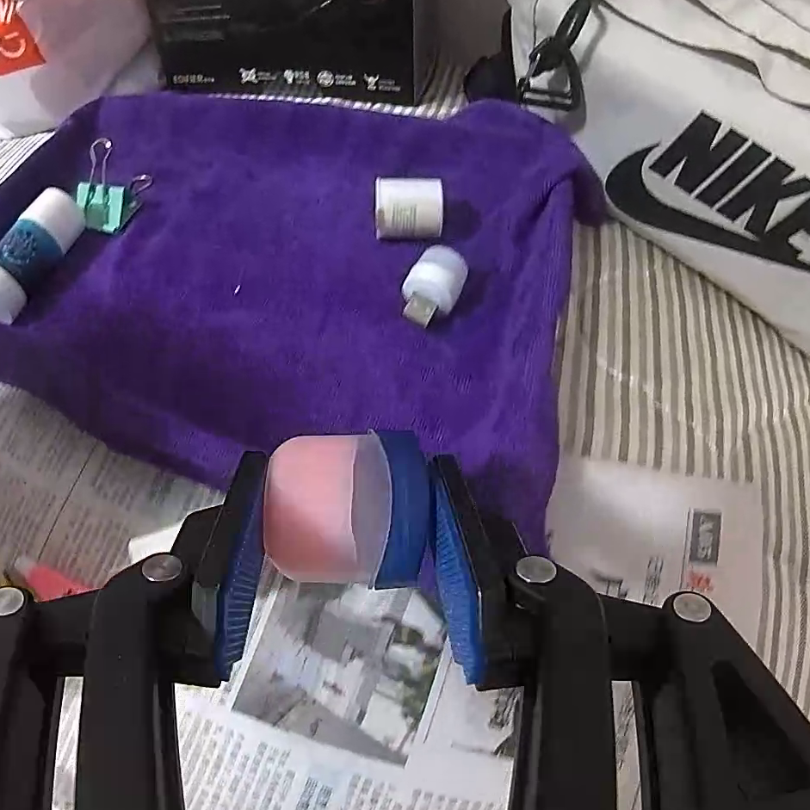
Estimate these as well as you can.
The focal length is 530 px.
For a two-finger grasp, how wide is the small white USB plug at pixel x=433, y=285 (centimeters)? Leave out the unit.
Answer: 2.3
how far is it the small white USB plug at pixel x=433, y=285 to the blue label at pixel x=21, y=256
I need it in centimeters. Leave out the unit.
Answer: 21.0
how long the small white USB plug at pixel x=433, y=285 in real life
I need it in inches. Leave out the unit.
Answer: 1.4
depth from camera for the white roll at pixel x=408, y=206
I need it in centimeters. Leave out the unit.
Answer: 24.0
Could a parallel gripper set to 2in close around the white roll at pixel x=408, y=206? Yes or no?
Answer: Yes.
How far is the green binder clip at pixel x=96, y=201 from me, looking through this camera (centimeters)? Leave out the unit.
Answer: 28.2
